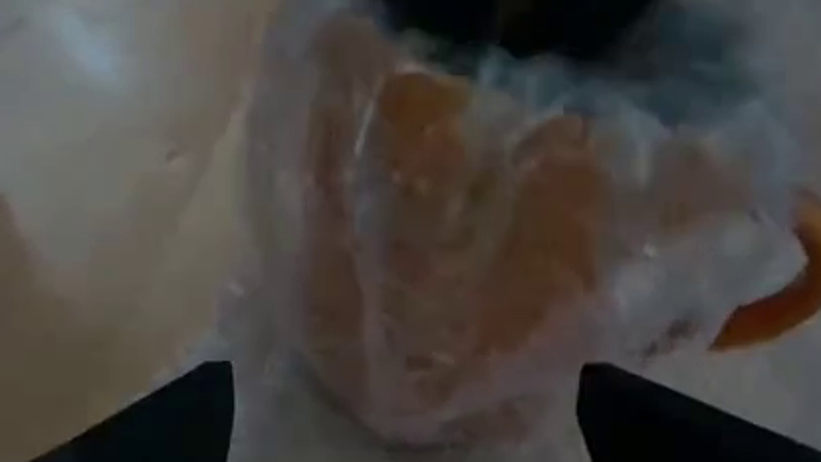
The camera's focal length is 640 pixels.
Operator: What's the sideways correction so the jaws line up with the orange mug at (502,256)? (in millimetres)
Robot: 19 to the right
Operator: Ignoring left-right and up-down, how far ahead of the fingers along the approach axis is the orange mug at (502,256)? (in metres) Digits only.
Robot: 0.019
